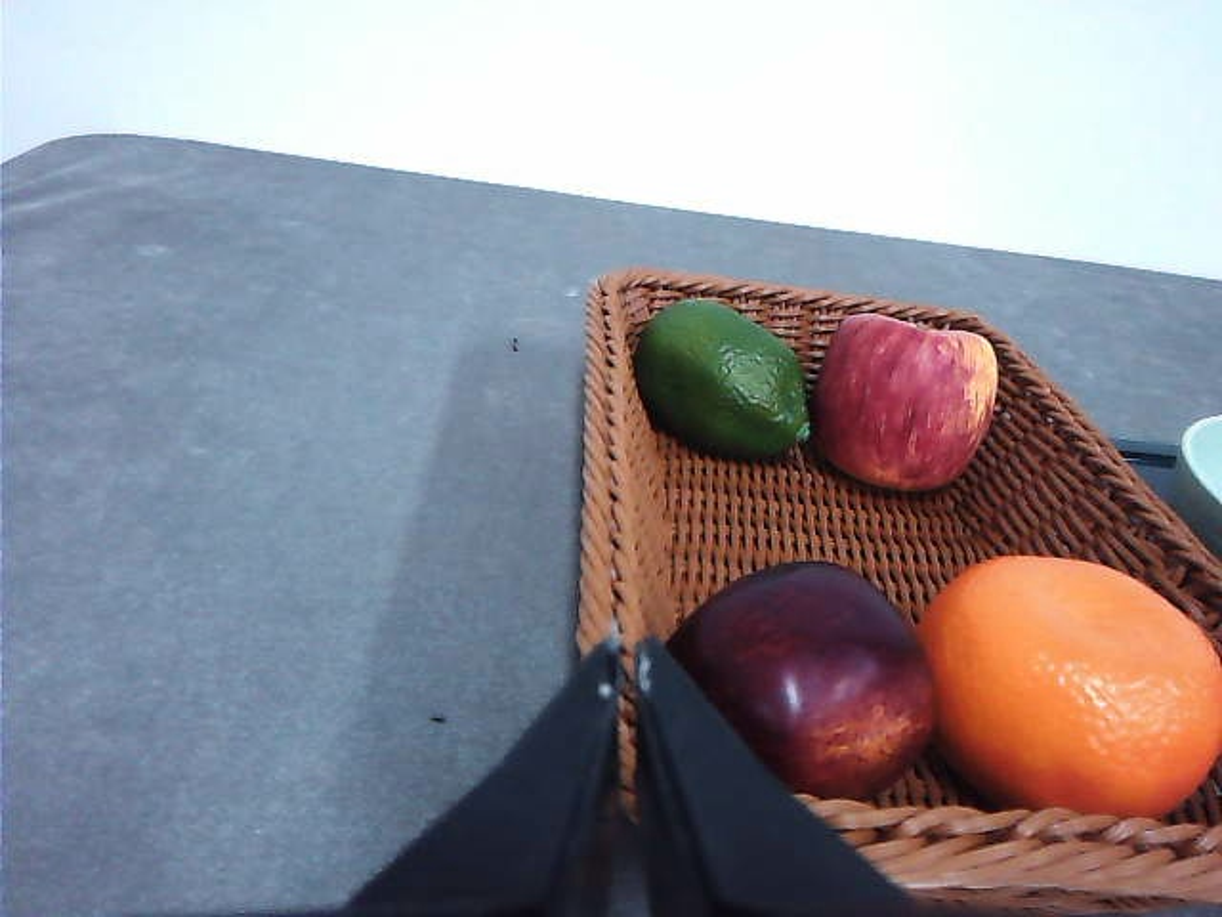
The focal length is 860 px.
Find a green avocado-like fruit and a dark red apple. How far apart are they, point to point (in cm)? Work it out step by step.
Green avocado-like fruit: pixel (720, 375), depth ≈ 35.0 cm
Dark red apple: pixel (818, 673), depth ≈ 20.0 cm
Gap in the image plane ≈ 8.3 cm
Depth gap = 35.0 - 20.0 = 15.0 cm
Distance = √(gap in the image plane² + depth gap²) = √(8.3² + 15.0²) = 17.1 cm
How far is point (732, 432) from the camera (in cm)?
35.6
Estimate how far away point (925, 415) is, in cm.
33.5
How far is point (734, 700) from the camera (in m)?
0.202
